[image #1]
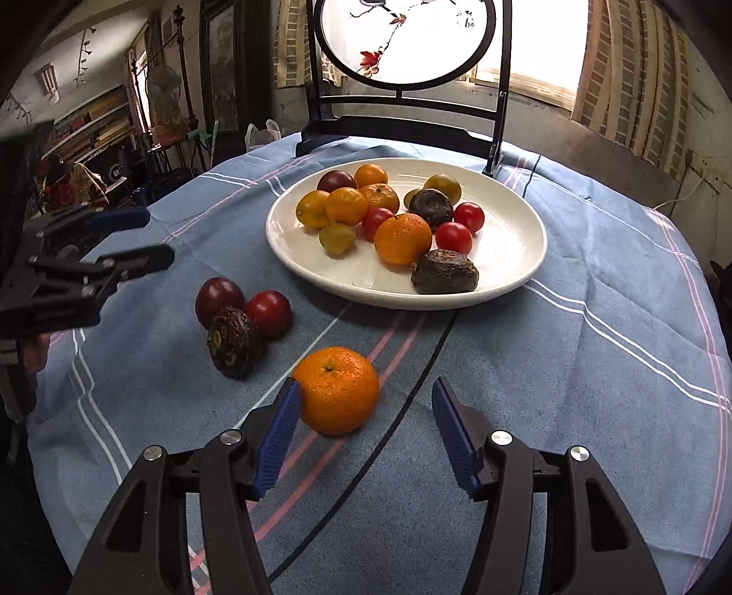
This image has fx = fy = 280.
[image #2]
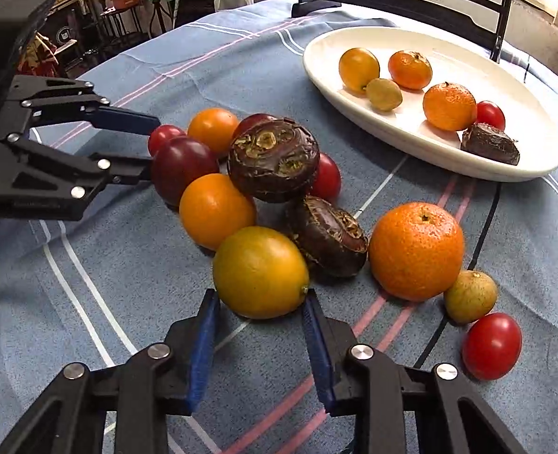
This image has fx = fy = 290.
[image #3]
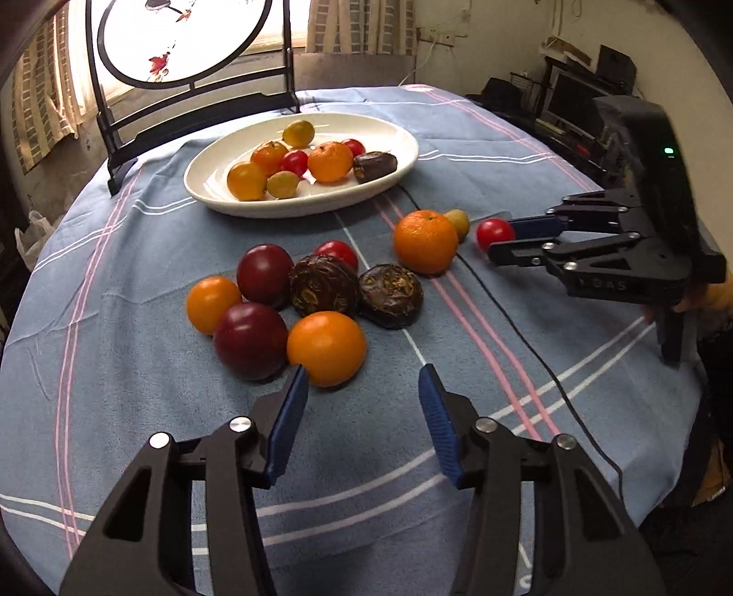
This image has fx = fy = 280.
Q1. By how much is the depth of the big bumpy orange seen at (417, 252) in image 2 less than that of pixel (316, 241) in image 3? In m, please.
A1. 0.11 meters

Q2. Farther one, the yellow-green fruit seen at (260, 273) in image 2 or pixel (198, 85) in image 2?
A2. pixel (198, 85) in image 2

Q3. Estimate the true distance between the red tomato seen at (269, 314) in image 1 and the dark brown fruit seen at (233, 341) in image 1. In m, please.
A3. 0.03 meters

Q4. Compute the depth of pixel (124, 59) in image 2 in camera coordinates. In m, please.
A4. 0.33 meters

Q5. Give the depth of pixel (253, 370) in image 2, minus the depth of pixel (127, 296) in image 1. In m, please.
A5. -0.10 meters

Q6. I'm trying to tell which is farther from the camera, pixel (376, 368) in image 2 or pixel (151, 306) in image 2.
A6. pixel (151, 306) in image 2

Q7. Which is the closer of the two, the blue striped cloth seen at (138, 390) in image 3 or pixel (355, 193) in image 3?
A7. the blue striped cloth seen at (138, 390) in image 3

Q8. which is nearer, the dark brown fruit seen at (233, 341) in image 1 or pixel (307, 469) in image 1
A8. pixel (307, 469) in image 1

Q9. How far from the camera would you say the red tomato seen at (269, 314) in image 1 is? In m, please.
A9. 0.17 meters

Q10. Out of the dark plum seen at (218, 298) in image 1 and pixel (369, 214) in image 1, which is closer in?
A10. the dark plum seen at (218, 298) in image 1

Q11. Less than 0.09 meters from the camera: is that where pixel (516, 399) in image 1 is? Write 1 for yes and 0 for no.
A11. 0

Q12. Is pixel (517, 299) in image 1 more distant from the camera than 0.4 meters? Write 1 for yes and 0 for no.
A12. 0

